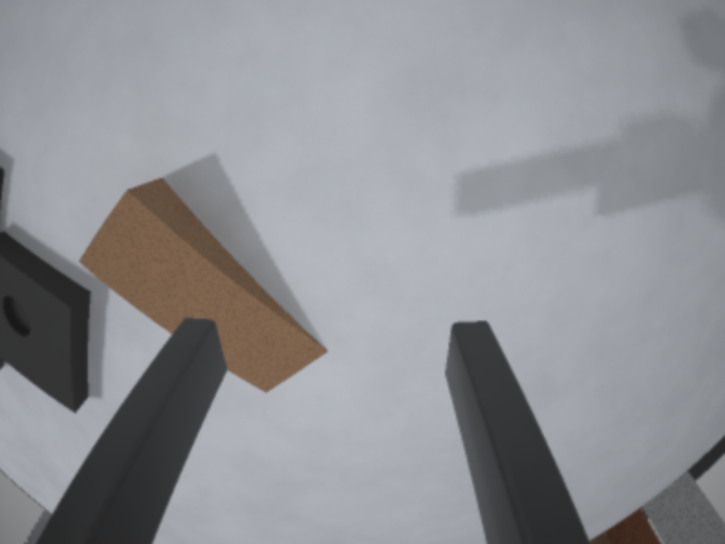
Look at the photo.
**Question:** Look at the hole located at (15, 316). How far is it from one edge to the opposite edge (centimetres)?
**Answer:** 3.3

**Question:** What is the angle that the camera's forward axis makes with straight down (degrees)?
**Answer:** 23

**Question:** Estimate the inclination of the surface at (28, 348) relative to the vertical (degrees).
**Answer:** 90

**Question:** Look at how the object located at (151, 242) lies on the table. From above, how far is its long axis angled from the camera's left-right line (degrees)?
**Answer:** 50

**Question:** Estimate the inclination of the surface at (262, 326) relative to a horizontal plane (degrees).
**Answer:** 14

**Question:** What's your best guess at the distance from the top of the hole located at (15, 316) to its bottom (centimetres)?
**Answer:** 0.9

